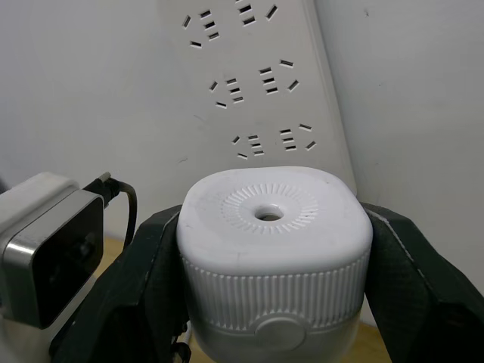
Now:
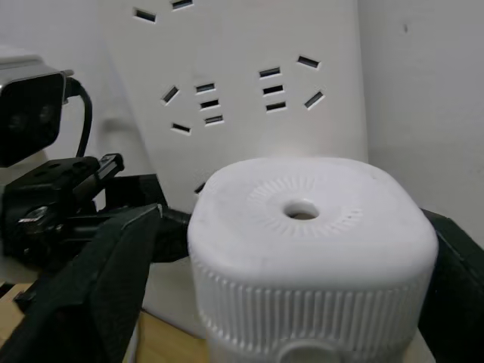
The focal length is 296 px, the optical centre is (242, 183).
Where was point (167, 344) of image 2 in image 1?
hidden
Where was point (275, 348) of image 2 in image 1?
moved
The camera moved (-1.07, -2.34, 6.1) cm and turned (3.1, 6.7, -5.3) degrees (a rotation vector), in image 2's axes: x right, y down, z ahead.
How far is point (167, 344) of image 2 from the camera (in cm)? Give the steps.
Match in image 1: hidden, so can't triangulate
Estimated depth ~ 34.5 cm
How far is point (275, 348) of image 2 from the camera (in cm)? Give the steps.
Match in image 1: it moved, so can't triangulate
Estimated depth ~ 6.4 cm
